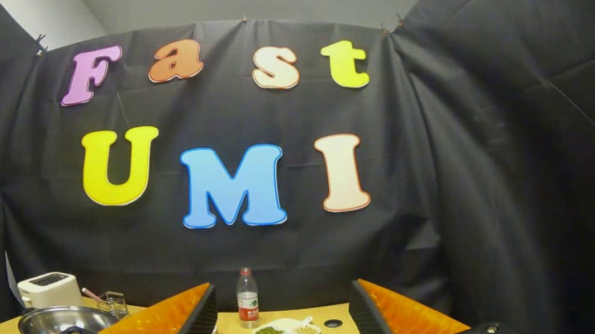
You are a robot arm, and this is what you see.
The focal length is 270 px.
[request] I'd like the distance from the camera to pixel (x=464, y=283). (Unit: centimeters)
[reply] Estimated at 65.5 cm.
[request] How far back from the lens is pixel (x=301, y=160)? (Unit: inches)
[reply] Approximately 36.3 in.
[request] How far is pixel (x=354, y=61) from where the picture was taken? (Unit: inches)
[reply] About 42.1 in.
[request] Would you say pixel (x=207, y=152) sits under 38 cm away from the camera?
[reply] No.
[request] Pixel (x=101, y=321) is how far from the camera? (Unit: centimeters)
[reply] Roughly 39.0 cm from the viewpoint.
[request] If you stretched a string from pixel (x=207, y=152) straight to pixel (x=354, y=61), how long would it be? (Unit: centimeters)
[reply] Close to 75.6 cm.
